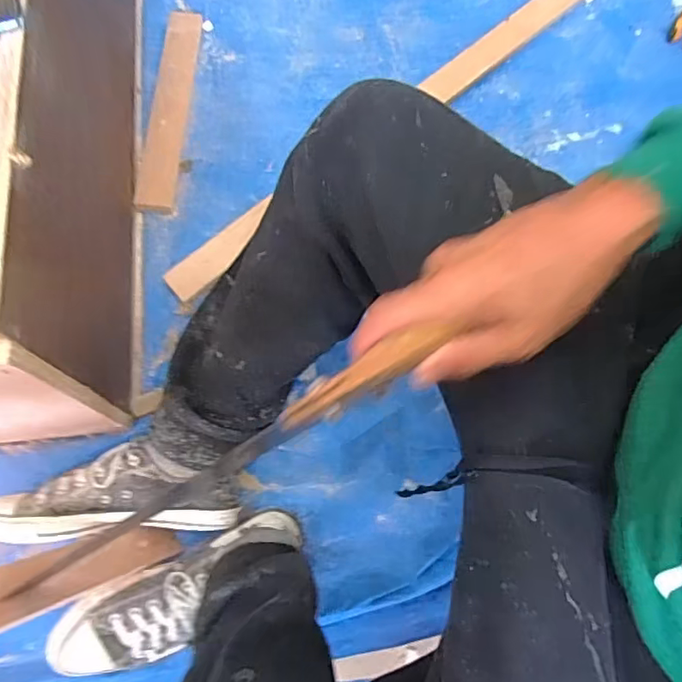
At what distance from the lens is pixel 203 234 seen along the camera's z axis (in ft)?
2.671

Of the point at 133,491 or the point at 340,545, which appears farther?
the point at 340,545

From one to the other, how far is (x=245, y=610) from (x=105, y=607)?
0.580 feet

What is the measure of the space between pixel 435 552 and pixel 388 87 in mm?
507

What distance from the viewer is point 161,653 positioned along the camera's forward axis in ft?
1.991

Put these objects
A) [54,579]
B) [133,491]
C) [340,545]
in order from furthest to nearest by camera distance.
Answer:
1. [340,545]
2. [133,491]
3. [54,579]

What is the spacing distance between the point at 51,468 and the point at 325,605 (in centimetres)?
37.1

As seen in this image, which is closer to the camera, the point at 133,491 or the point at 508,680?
the point at 508,680

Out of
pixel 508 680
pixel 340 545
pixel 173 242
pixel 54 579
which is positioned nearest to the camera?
pixel 508 680

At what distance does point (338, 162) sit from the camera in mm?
499

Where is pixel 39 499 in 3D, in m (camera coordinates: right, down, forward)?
(-0.329, 0.172, 0.603)

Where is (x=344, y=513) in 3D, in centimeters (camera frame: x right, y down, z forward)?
(0.3, 21.5, 70.4)

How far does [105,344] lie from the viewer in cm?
73.5

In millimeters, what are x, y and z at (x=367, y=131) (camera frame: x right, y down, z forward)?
(22, -180, 486)

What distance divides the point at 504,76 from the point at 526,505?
2.589ft

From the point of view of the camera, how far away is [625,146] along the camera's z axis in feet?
2.932

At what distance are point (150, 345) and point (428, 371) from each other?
51.6 centimetres

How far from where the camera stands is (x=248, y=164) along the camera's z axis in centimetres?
84.9

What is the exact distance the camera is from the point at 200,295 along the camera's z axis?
2.541ft

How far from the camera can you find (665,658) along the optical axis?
32.7 centimetres

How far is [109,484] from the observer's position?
608 mm

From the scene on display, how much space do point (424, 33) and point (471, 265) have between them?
77.6 centimetres

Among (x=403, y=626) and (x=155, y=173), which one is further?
(x=155, y=173)
